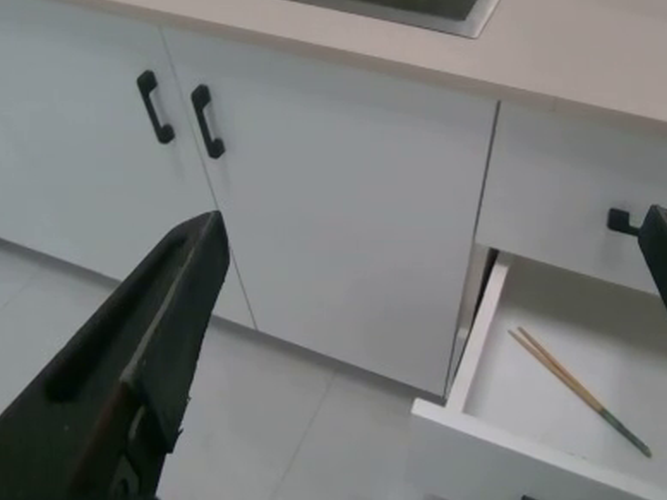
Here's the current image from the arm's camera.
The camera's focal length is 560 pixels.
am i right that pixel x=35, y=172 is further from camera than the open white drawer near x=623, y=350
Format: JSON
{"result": true}

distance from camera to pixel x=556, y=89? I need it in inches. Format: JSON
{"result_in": 19.8}

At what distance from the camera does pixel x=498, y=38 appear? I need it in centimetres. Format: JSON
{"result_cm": 57.0}

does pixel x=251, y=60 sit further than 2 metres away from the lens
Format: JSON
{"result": false}

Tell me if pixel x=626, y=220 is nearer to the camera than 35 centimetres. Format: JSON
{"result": false}

